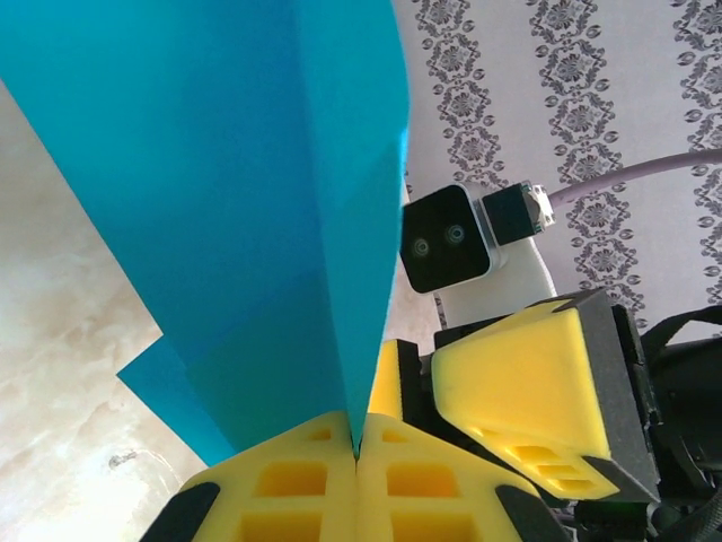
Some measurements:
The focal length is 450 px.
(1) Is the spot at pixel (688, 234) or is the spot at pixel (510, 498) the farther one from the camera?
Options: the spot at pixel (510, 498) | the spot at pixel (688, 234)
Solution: the spot at pixel (688, 234)
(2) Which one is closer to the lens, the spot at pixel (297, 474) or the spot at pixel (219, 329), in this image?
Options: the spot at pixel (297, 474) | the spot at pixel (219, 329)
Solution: the spot at pixel (297, 474)
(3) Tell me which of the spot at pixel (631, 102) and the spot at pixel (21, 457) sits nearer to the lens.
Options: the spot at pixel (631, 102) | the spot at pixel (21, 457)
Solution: the spot at pixel (21, 457)
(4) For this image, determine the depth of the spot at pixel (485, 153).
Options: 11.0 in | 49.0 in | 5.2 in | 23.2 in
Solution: 23.2 in
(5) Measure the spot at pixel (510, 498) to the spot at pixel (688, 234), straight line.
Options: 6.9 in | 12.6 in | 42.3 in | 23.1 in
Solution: 23.1 in
